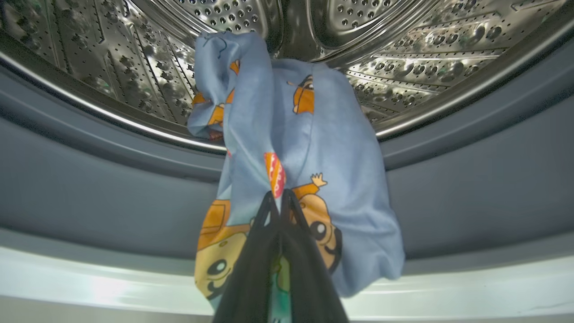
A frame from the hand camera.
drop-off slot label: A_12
1. Please report the distance between the lens and the soft light blue garment located at (341, 170). Give it in inches.
~4.2 inches.
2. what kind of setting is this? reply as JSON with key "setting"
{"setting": "opening of a front-loading laundry machine"}
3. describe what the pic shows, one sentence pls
A dark gripper is at a light blue cloth with orange and yellow cartoon prints, which hangs over the rim of a metal drum.
4. Is the shiny perforated steel drum located at (403, 67) nearer the camera than the smooth grey-blue rubber gasket located at (89, 189) is? Answer yes or no.
No.
5. how far apart the shiny perforated steel drum located at (403, 67) and the soft light blue garment located at (341, 170)
Give it in inches.
~11.8 inches.
6. From pixel (319, 11), how far is the smooth grey-blue rubber gasket located at (89, 189)? Give it in inches.
~15.4 inches.
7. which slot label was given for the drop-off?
The drop-off slot label is A_12.
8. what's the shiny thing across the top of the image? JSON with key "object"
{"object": "perforated metal drum"}
